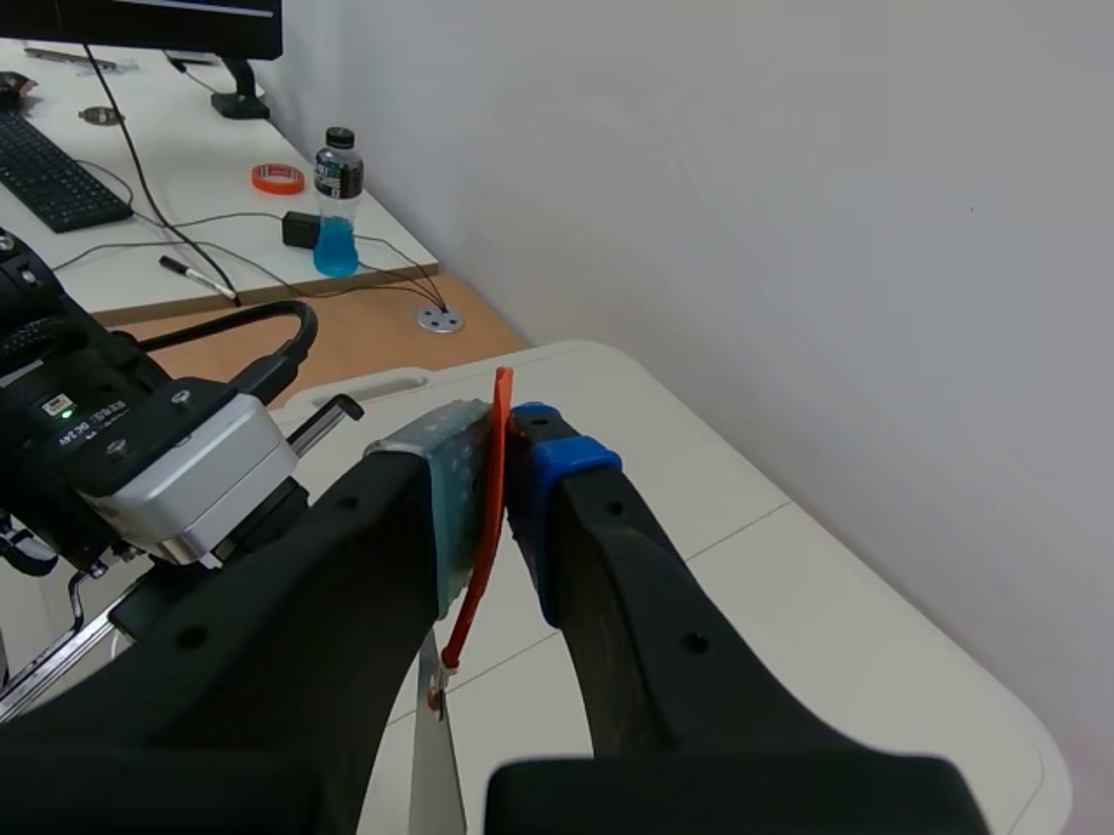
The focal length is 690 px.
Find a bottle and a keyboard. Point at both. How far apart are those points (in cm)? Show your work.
Bottle: at (338, 173), depth: about 96.8 cm
Keyboard: at (67, 199), depth: about 102.3 cm
Gap across the image: about 43.5 cm
Depth gap = 102.3 - 96.8 = 5.5 cm
Total distance = sqrt(gap across the image^2 + depth gap^2) = sqrt(43.5^2 + 5.5^2) = 43.8 cm
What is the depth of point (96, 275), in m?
0.925
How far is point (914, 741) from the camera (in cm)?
46.4
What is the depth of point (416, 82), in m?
1.089
